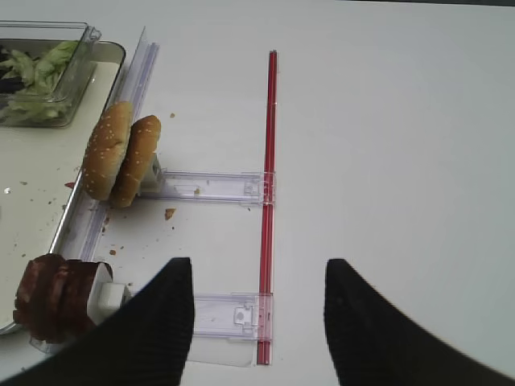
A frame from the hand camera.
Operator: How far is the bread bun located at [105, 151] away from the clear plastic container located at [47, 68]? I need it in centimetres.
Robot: 22.2 cm
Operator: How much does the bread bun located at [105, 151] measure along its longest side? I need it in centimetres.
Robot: 8.7 cm
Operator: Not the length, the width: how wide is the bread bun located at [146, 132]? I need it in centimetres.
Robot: 2.0 cm
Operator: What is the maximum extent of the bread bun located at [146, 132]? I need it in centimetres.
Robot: 8.6 cm
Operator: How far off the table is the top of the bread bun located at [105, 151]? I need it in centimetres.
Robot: 9.8 cm
